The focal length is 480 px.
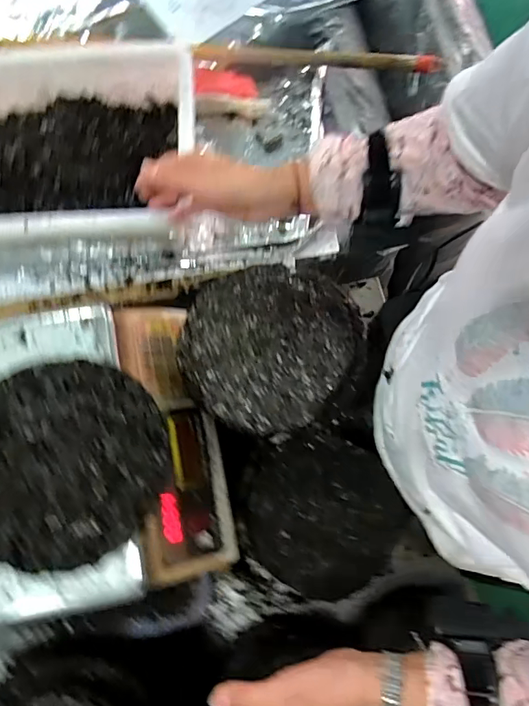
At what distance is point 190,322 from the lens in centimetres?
59.6

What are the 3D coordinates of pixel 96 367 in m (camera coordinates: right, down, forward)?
(-0.177, 0.015, 0.501)

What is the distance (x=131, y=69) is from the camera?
26.64 inches

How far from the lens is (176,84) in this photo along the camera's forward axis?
69.5 cm

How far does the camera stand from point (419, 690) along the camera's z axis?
378 mm

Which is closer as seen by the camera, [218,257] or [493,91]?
[493,91]

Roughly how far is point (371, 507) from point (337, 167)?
44.7cm

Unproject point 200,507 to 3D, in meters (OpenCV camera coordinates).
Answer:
(-0.079, 0.190, 0.588)

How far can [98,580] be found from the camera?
499 mm

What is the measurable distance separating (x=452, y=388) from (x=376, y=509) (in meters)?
0.39

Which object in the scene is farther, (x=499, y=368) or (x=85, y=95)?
(x=85, y=95)

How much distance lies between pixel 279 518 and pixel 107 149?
0.54 metres

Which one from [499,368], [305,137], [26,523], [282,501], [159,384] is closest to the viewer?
[499,368]

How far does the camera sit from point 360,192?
0.46 m

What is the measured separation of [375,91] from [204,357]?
0.56 metres

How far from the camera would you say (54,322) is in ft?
1.86

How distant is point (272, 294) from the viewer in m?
0.60

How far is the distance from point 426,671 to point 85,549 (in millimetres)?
319

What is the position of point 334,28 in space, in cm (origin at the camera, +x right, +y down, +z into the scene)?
(12.0, -55.5, 81.6)

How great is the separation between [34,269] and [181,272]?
0.691 feet

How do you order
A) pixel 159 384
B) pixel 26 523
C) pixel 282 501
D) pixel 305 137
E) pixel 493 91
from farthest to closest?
pixel 305 137 > pixel 282 501 > pixel 159 384 > pixel 26 523 > pixel 493 91

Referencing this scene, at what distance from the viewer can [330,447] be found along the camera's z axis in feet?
2.23

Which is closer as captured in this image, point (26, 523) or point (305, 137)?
point (26, 523)
